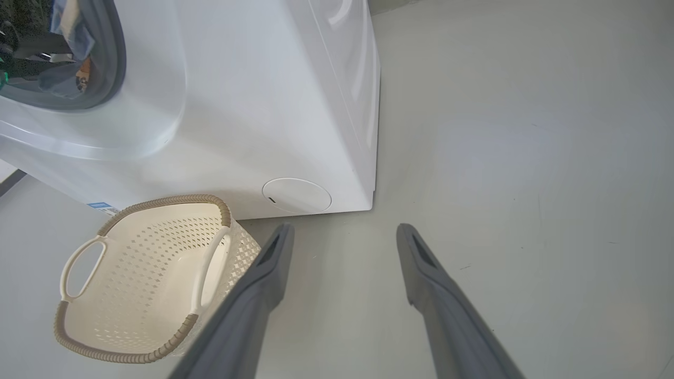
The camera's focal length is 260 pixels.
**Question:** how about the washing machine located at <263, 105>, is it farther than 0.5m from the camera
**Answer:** no

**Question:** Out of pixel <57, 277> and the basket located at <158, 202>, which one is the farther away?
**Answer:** pixel <57, 277>

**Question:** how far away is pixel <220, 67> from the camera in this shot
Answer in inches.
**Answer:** about 8.7in

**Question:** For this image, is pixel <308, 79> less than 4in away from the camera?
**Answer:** no

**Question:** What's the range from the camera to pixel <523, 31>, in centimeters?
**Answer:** about 53.8cm

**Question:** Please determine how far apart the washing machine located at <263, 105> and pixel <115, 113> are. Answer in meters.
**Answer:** about 0.207m

